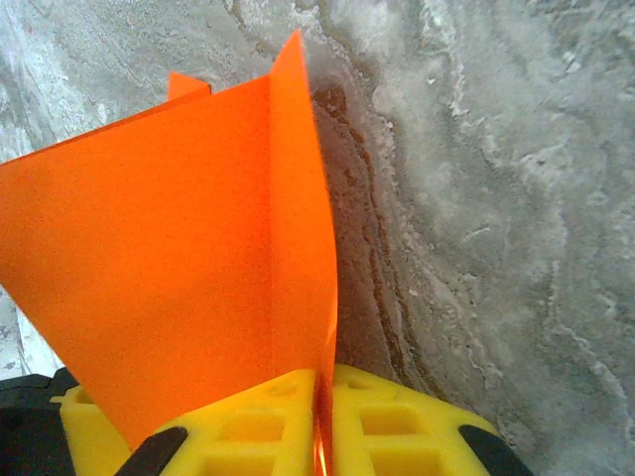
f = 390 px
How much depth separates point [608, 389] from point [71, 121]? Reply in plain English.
Roughly 16.0 cm.
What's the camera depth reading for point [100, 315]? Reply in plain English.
10.9 cm from the camera.
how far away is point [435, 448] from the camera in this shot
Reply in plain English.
Around 5.8 cm.
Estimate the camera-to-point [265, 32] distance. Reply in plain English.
10.4 cm, roughly.
